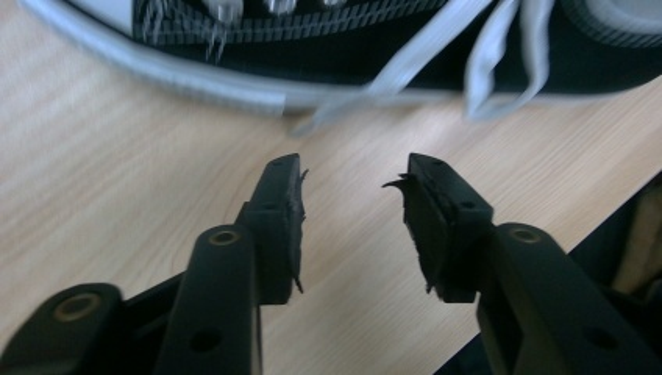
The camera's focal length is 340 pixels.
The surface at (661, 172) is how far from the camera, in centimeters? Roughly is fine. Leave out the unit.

19

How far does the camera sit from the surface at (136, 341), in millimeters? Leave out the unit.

63

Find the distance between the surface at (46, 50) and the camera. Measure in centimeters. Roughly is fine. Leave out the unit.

13

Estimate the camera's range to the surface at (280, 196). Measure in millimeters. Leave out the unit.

85

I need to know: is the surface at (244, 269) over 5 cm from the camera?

Yes.

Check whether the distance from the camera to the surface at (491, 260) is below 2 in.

No.

